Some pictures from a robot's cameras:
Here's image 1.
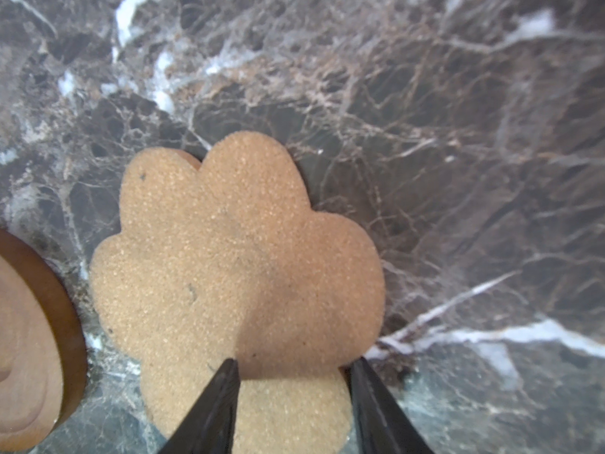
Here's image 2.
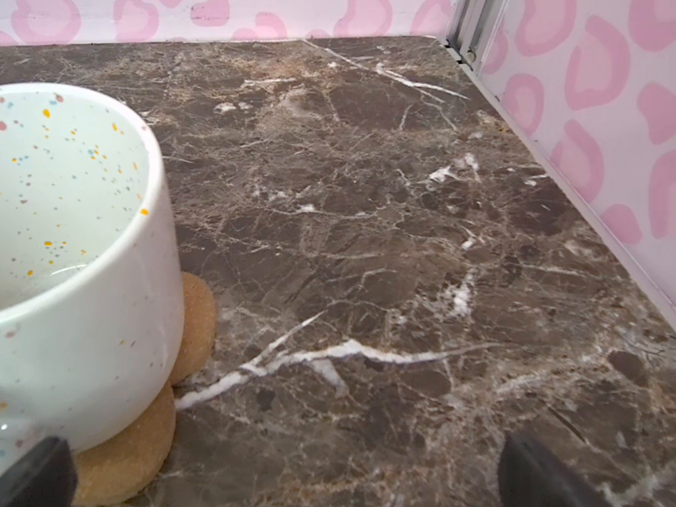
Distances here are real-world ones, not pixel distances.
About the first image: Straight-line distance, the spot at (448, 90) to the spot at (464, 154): 1.9 centimetres.
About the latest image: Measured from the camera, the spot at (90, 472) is 15.8 centimetres away.
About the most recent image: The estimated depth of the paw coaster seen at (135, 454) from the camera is 16.4 centimetres.
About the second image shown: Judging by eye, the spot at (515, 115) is 44.6 centimetres from the camera.
